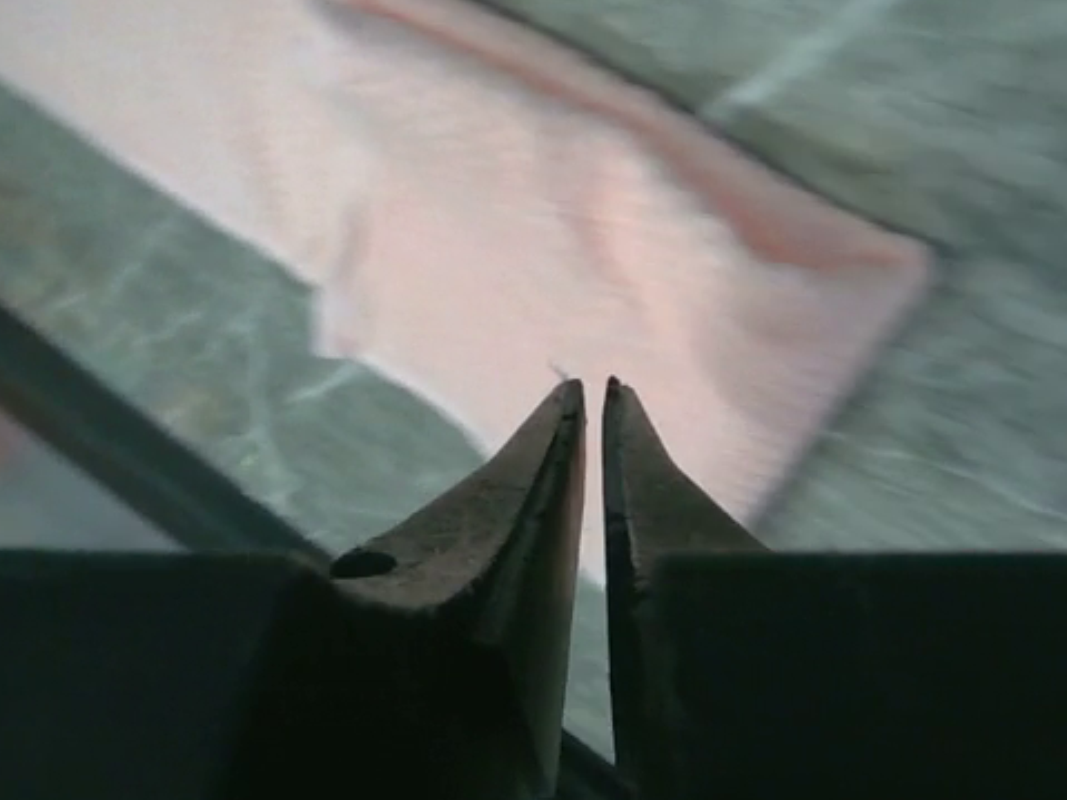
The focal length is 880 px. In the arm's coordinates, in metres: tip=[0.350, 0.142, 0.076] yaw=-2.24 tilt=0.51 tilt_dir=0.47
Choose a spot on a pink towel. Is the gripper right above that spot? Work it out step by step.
Pink towel: pixel (504, 219)
Going straight down, the gripper lands at: (729, 222)
Offset right in the picture ≈ -0.060 m
Offset up in the picture ≈ -0.017 m
Picture right, in the arm's axes = (cos(yaw), sin(yaw)) = (cos(-2.24), sin(-2.24)) = (-0.620, -0.784)
Picture up, in the arm's axes = (-sin(yaw), cos(yaw)) = (0.784, -0.620)
Move = offset right × picture right + offset up × picture up = -0.060 × (-0.620, -0.784) + (-0.017) × (0.784, -0.620) = (0.024, 0.058) m
Goal = tip + move = (0.350, 0.142) + (0.024, 0.058) = (0.374, 0.200) m
Distance to move = √(0.024² + 0.058²) = 0.063 m
Lined up (within 0.02 m)? 0.063 ≥ 0.02, so no
